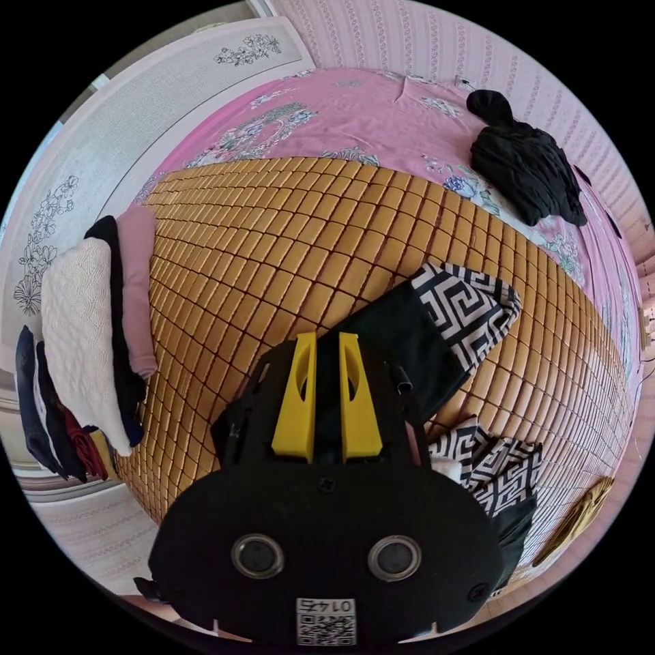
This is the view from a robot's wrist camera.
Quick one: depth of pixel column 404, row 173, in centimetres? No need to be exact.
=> 21
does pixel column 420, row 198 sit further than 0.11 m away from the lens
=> yes
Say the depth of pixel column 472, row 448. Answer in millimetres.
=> 150
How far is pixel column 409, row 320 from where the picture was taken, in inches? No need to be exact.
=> 7
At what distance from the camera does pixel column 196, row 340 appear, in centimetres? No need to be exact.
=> 22
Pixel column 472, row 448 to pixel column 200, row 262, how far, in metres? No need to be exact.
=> 0.43
